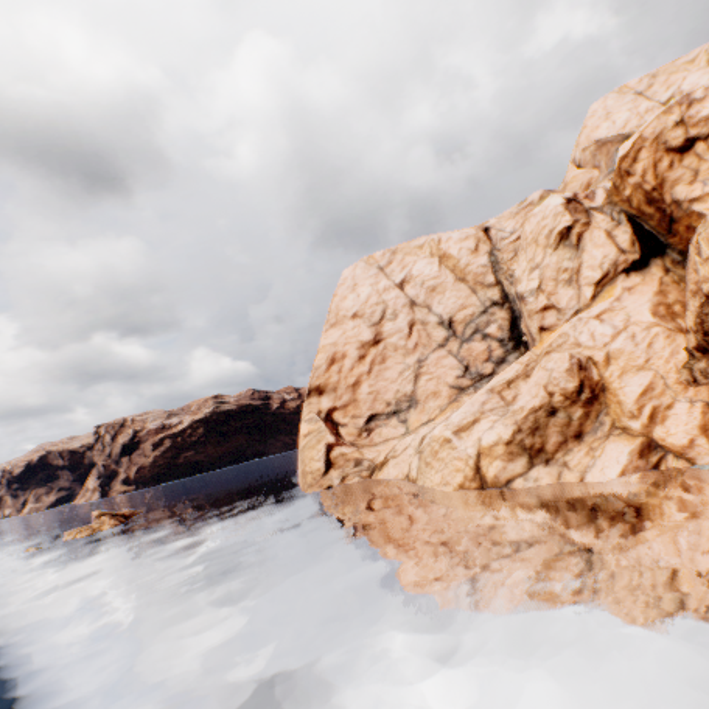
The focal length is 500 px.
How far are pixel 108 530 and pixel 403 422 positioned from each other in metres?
37.1

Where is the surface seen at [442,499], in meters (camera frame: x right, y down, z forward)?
(6.36, 10.49, 34.48)

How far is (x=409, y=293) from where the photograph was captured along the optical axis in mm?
66337

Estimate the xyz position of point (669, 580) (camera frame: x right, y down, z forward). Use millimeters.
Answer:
(10948, 7838, 15713)

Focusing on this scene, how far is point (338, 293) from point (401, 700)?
6022cm

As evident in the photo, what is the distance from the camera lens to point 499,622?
16.0m

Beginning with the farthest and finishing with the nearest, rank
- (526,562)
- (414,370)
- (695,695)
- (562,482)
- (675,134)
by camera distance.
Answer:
(414,370)
(675,134)
(562,482)
(526,562)
(695,695)

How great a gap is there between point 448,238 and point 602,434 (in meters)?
37.9

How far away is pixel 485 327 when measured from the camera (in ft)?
194

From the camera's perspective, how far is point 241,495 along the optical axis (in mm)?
61260

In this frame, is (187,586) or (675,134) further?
(675,134)

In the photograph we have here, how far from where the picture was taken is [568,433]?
33.2 meters

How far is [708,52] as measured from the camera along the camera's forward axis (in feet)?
194

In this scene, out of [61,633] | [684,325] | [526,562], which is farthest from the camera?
[684,325]

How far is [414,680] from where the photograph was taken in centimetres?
1396

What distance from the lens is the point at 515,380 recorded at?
40.7 m

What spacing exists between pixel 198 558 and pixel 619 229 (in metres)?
43.2

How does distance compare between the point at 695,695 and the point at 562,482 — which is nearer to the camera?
the point at 695,695

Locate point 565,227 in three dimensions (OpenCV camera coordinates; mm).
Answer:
(19337, -11447, 45513)

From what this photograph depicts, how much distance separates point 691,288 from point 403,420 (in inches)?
1370

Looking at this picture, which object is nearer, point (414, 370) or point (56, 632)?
point (56, 632)

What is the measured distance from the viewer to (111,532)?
57607 mm

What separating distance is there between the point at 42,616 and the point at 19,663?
7497 millimetres
